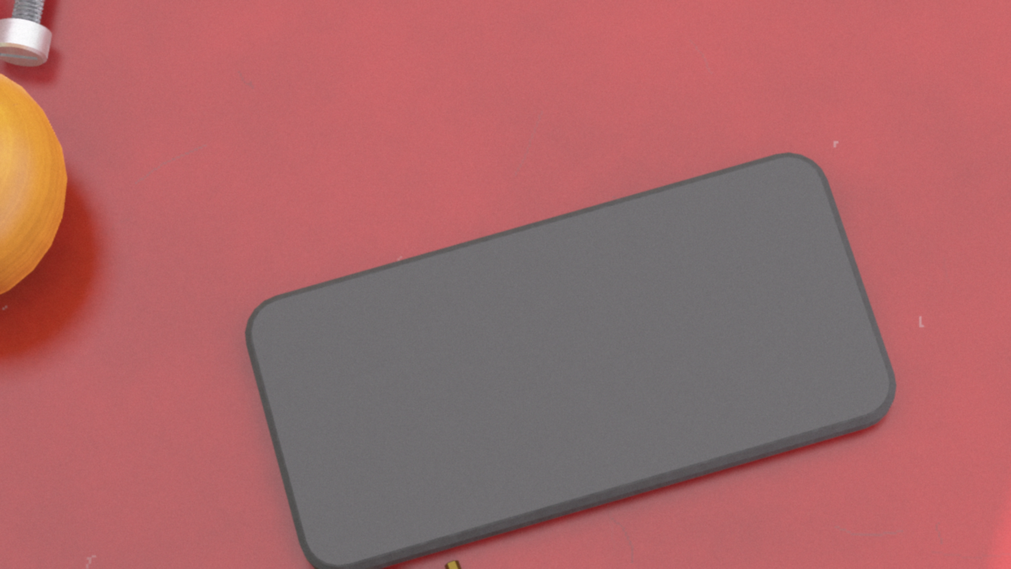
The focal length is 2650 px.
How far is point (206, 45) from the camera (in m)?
0.72
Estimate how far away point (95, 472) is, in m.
0.69
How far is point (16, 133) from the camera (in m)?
0.66
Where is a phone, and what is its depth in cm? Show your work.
Position in the image: (567, 364)
Edges: (274, 447), (862, 280)
Span in pixels = √((862 − 274)² + (447 − 280)²) = 611 px
Actual span ≈ 15.7 cm
Distance from the camera = focal length × actual span / span in pixels = 2650 × 15.7 / 611 = 68.1 cm
